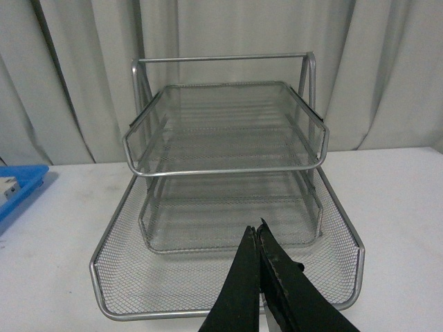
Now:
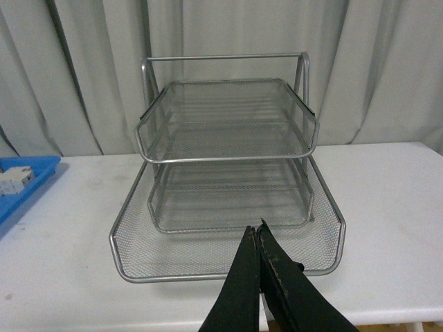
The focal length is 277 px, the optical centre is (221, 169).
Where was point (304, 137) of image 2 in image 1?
[311, 145]
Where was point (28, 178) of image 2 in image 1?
[12, 189]
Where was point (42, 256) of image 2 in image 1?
[21, 280]
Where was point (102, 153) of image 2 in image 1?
[93, 162]
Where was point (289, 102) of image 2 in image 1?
[293, 106]
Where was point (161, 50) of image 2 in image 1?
[155, 51]
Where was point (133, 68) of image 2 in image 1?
[124, 71]
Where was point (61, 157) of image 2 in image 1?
[50, 166]
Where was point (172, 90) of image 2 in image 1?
[167, 94]
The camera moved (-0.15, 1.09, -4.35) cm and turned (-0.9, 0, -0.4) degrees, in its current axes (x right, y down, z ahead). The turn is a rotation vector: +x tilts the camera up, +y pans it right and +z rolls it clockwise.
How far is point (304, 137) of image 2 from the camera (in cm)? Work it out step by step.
Same point in image 1: (311, 145)
Lens distortion: small
With the camera's turn undone = (311, 145) rotated by (0.9, 0, 0.4) degrees = (311, 141)
Parallax in x = 311 - 304 = 7 px, too small to triangulate
Depth by eye ≈ 42.6 cm
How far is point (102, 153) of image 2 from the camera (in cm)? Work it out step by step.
Same point in image 1: (93, 162)
Lens distortion: small
With the camera's turn undone = (93, 162) rotated by (0.9, 0, 0.4) degrees = (93, 157)
Parallax in x = 93 - 102 = -9 px, too small to triangulate
Depth by eye ≈ 73.5 cm
